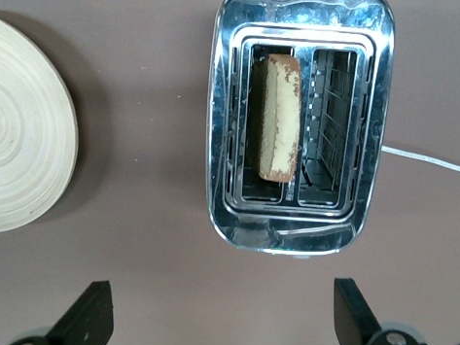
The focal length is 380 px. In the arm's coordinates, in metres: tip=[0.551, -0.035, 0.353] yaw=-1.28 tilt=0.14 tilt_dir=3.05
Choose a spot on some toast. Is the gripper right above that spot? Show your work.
Toast: at (280, 118)
Going straight down, the gripper lands at: (244, 166)
Gap right in the picture ~ 0.030 m
Gap up in the picture ~ 0.052 m
Picture right, in the arm's axes = (cos(yaw), sin(yaw)) = (cos(-1.28), sin(-1.28)) = (0.287, -0.958)
Picture up, in the arm's axes = (-sin(yaw), cos(yaw)) = (0.958, 0.287)
Move = gap right * picture right + gap up * picture up = 0.030 * (0.287, -0.958) + 0.052 * (0.958, 0.287) = (0.058, -0.014) m
Goal = tip + move = (0.551, -0.035) + (0.058, -0.014) = (0.609, -0.049) m
Length of the move = sqrt(0.058**2 + (-0.014)**2) = 0.060 m
Lined up (within 0.02 m)? 0.060 >= 0.02, so no
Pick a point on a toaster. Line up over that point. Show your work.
Toaster: at (372, 31)
Going straight down, the gripper lands at: (244, 166)
Gap right in the picture ~ 0.107 m
Gap up in the picture ~ 0.116 m
Picture right, in the arm's axes = (cos(yaw), sin(yaw)) = (cos(-1.28), sin(-1.28)) = (0.287, -0.958)
Picture up, in the arm's axes = (-sin(yaw), cos(yaw)) = (0.958, 0.287)
Move = gap right * picture right + gap up * picture up = 0.107 * (0.287, -0.958) + 0.116 * (0.958, 0.287) = (0.142, -0.069) m
Goal = tip + move = (0.551, -0.035) + (0.142, -0.069) = (0.693, -0.104) m
Length of the move = sqrt(0.142**2 + (-0.069)**2) = 0.158 m
Already lined up (within 0.02 m)? 0.158 >= 0.02, so no
